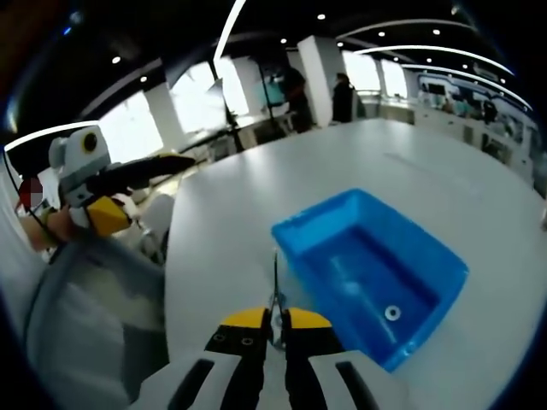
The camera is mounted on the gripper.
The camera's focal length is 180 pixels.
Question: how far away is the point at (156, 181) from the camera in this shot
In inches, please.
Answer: Approximately 134.2in.

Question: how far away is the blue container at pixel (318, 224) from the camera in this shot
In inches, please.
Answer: Approximately 8.0in.

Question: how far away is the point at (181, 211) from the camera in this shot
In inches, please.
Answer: Approximately 15.9in.

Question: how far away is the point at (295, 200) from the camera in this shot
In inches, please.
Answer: Approximately 12.7in.

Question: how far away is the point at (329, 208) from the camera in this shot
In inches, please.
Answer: Approximately 8.0in.

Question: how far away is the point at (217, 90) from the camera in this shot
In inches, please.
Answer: Approximately 25.0in.

